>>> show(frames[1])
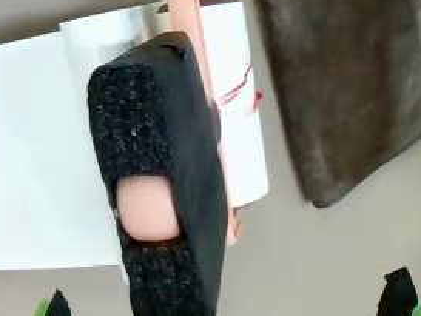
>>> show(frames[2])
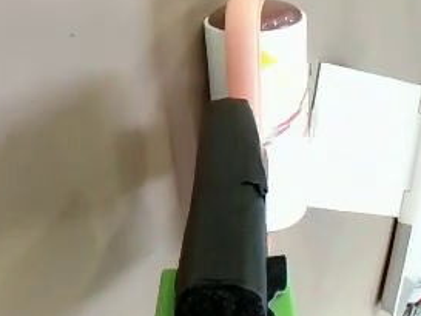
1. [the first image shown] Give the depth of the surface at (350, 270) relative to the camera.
42.9 centimeters
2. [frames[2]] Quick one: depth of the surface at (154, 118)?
22.9 centimeters
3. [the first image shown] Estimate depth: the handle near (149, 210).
14.3 centimeters
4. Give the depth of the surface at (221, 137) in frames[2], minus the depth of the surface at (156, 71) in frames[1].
3.2 centimeters
